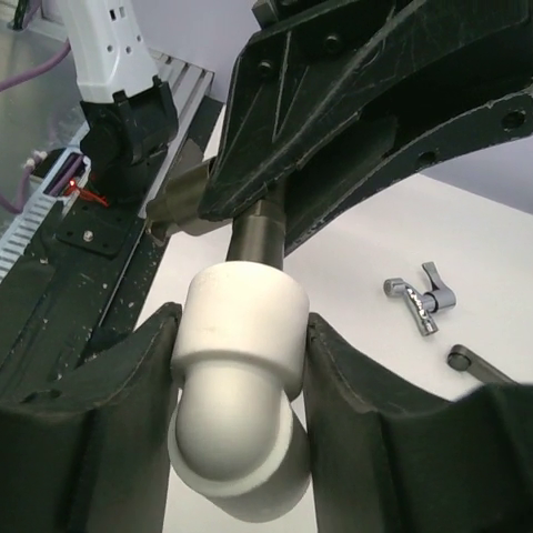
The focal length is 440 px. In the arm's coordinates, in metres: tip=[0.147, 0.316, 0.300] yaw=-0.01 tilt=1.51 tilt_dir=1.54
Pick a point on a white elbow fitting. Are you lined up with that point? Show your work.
White elbow fitting: pixel (238, 439)
Where the gripper would land if lowered vertically: (150, 475)
Error right in the picture: about -0.009 m (as if seen from straight overhead; perspective puts the point's pixel right of the landing spot)
Error up in the picture: about -0.047 m (as if seen from straight overhead; perspective puts the point's pixel above the landing spot)
Picture right, in the arm's axes = (cos(yaw), sin(yaw)) = (cos(-0.01), sin(-0.01)) = (1.000, -0.010)
Picture up, in the arm's axes = (-sin(yaw), cos(yaw)) = (0.010, 1.000)
Move = error right * picture right + error up * picture up = -0.009 * (1.000, -0.010) + (-0.047) * (0.010, 1.000) = (-0.009, -0.047) m
Target = tip + move = (0.147, 0.316) + (-0.009, -0.047) = (0.138, 0.269) m
Distance to move = sqrt((-0.009)^2 + (-0.047)^2) = 0.048 m
Lined up (within 0.02 m)? 0.048 >= 0.02, so no
